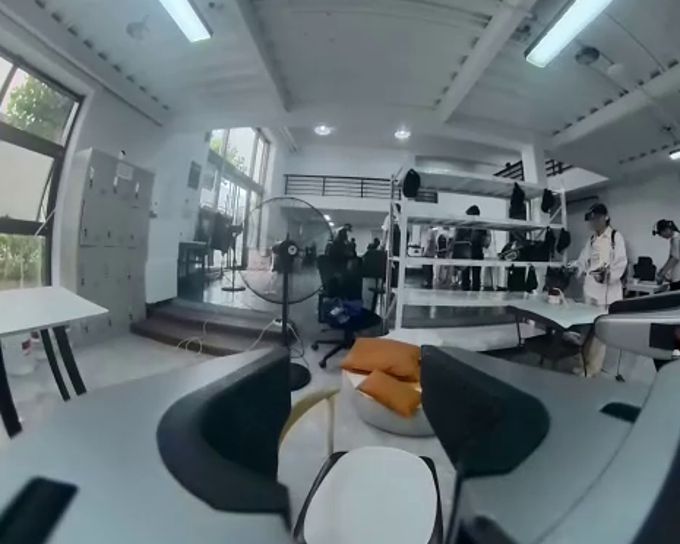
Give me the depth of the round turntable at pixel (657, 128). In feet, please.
not in the image

At which pixel can you see a cushion, and how far away, in feet?
(391, 394), 4.1 feet

